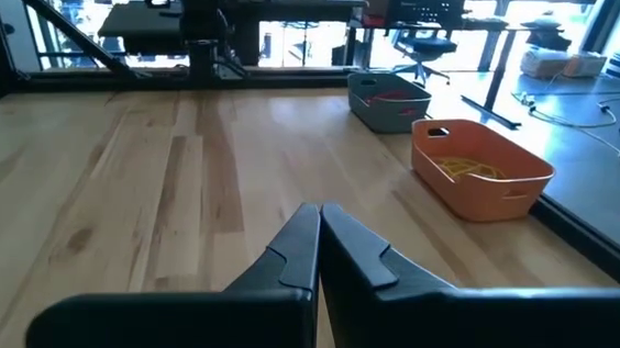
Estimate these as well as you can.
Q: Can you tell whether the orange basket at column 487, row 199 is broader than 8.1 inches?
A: No.
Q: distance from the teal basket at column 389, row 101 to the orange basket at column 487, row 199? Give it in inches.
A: Around 8.9 inches.
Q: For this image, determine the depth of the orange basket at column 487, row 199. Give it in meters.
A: Around 0.355 meters.
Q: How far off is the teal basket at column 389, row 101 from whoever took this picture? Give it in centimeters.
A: Around 53.7 centimeters.
